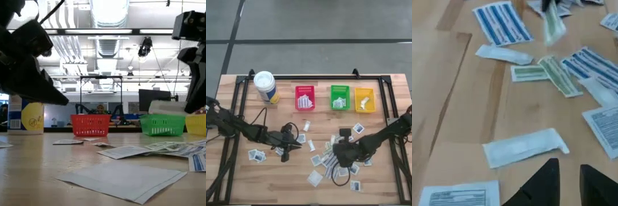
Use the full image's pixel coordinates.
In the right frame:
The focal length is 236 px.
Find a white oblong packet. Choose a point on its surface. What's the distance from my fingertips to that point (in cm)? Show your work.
Where the fingertips would meet: at (569, 173), depth ≈ 11.0 cm
White oblong packet: at (524, 147), depth ≈ 18.6 cm
Ahead = object depth - fingertip depth = 18.6 - 11.0 = 7.6 cm
Right of the fingertips ≈ -2.9 cm
Down from the fingertips ≈ -0.7 cm
Straight-line distance = √(ahead² + right² + down²) = √(7.6² + (-2.9)² + (-0.7)²) = 8.2 cm
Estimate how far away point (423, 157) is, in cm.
16.9
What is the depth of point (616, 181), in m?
0.178
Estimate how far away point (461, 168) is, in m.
0.168
